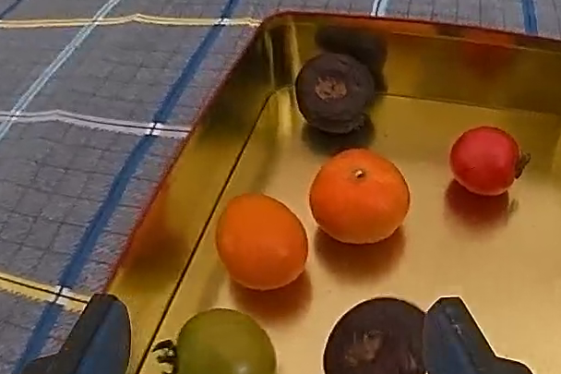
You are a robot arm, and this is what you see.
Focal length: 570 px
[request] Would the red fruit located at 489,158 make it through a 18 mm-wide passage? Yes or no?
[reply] No.
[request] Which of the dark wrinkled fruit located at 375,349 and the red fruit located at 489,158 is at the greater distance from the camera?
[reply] The red fruit is deeper.
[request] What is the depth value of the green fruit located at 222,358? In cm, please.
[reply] I'd estimate 17.2 cm.
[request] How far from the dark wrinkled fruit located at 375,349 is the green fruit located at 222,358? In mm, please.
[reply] Around 49 mm.
